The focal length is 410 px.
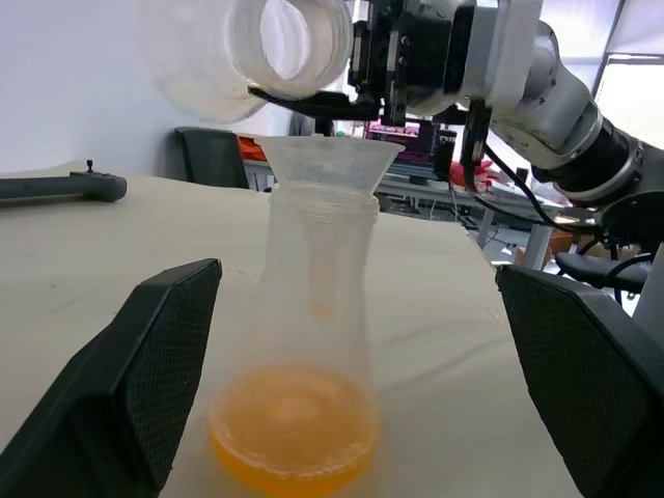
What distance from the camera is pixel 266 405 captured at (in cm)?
21.3

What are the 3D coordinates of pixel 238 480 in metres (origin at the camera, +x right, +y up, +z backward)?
(-0.039, -0.096, -0.169)

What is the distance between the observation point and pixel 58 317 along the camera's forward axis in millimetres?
276

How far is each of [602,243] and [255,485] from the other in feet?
1.129

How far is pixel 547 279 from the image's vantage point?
0.082 metres

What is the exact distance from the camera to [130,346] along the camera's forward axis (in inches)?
2.38

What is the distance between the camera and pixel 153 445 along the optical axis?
0.209 ft

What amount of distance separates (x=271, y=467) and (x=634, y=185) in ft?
1.089

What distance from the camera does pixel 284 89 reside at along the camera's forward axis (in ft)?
0.777

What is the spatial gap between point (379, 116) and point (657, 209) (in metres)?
0.244

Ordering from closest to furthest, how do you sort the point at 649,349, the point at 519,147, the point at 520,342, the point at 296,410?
the point at 649,349
the point at 520,342
the point at 296,410
the point at 519,147

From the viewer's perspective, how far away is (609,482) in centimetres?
6.3

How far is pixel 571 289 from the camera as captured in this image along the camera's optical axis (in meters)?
0.074

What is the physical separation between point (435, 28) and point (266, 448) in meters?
0.229

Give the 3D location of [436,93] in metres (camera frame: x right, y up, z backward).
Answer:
(0.061, 0.091, -0.234)

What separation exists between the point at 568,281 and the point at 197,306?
0.075 m

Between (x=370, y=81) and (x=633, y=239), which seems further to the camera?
(x=633, y=239)

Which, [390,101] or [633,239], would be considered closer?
[390,101]

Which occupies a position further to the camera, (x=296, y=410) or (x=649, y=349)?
(x=296, y=410)

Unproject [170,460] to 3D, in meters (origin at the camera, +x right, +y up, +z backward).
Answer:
(-0.028, -0.037, -0.072)

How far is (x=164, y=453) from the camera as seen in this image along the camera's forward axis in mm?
68

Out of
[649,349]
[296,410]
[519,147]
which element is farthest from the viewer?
[519,147]

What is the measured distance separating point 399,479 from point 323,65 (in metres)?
0.216
